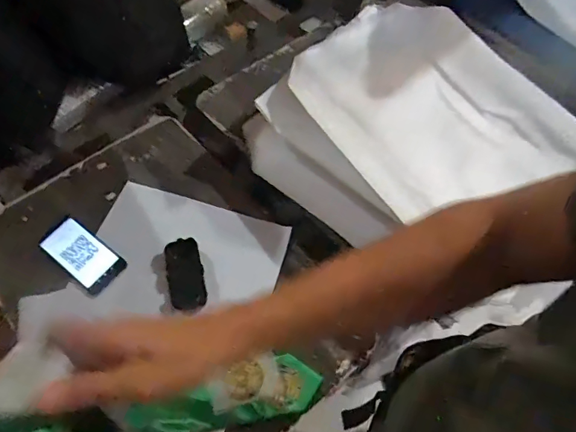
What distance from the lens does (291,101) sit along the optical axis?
2.119 feet

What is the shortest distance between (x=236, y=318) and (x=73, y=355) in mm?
117

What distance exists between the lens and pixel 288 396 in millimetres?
588

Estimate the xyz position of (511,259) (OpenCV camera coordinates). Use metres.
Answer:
(0.175, 0.034, 0.367)

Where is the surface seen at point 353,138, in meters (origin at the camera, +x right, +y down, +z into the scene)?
(0.090, -0.108, 0.631)

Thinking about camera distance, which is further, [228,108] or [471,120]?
[228,108]

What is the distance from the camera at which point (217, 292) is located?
67.5cm

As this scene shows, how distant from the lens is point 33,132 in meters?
0.744

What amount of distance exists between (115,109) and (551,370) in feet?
2.425

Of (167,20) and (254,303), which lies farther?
(167,20)

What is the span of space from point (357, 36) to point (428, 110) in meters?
0.173

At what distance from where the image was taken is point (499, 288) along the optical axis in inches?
14.84

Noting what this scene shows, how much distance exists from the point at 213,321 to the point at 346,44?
1.790 ft

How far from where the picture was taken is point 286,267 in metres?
0.685

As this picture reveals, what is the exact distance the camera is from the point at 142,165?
77.6 centimetres

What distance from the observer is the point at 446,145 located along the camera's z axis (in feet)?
2.144

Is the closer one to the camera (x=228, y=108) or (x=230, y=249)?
(x=230, y=249)

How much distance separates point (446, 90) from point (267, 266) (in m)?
0.372

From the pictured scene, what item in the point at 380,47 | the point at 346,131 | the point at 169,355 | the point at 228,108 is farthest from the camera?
the point at 228,108

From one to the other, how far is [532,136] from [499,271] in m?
0.372

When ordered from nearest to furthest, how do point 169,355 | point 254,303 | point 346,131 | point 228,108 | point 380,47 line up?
1. point 169,355
2. point 254,303
3. point 346,131
4. point 380,47
5. point 228,108

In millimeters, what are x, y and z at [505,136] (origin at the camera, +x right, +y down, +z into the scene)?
(306, -112, 659)

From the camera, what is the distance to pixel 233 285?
676mm
